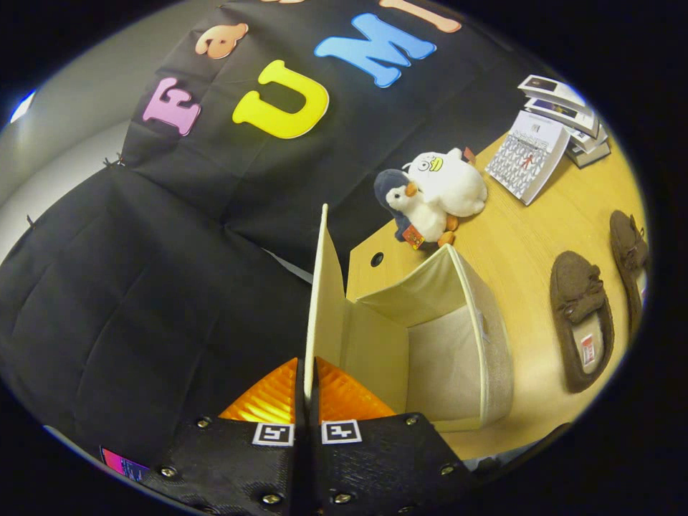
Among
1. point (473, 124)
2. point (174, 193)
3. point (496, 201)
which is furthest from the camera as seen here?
point (174, 193)

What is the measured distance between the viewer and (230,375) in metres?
0.665

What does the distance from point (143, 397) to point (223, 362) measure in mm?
350

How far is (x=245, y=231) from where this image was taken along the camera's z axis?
1012 mm

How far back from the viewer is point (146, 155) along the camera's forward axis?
71.0 centimetres

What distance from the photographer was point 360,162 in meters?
0.766

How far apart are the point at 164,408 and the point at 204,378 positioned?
0.212 metres

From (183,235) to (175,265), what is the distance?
161mm

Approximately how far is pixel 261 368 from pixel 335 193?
0.813 meters

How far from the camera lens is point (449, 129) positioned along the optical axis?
625 mm

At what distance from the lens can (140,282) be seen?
1.995 ft

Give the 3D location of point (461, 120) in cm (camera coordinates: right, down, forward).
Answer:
(42.4, -52.6, 58.6)

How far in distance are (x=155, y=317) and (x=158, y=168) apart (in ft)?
2.571

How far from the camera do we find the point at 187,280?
737 millimetres

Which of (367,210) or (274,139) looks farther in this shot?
(367,210)

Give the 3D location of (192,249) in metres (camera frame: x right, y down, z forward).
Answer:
(-0.604, -0.048, 0.805)

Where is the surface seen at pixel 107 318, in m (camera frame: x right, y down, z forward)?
(-0.771, 0.228, 0.453)

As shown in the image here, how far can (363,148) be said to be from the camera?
732 millimetres

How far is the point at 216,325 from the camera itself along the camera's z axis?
2.405 ft

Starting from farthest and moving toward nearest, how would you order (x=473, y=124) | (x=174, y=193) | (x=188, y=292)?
(x=174, y=193) > (x=188, y=292) > (x=473, y=124)

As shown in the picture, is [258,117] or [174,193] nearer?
[258,117]

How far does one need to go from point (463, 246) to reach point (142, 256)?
3.415ft

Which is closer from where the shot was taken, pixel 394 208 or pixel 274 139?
pixel 394 208
